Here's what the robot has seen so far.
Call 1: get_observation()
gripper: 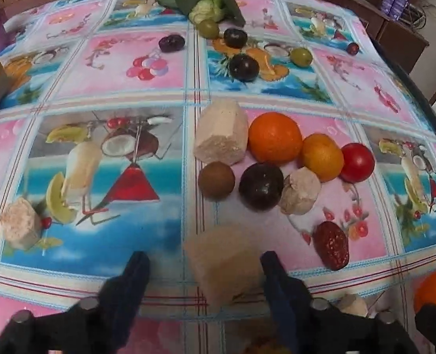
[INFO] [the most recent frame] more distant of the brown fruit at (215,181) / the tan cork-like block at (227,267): the brown fruit
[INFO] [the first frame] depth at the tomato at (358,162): 5.9 inches
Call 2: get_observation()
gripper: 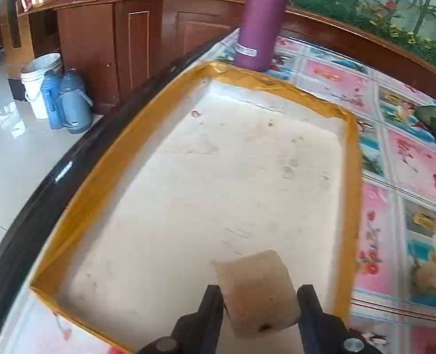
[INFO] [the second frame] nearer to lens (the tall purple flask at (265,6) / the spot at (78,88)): the tall purple flask at (265,6)
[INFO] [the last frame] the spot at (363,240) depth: 8.4 inches
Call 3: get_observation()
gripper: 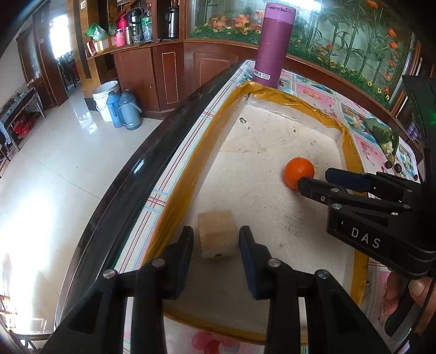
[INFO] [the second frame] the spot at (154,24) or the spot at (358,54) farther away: the spot at (154,24)
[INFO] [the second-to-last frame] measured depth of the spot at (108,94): 57.0 inches
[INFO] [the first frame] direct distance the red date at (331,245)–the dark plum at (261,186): 2.1 inches
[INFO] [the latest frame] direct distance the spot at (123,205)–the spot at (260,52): 14.7 inches
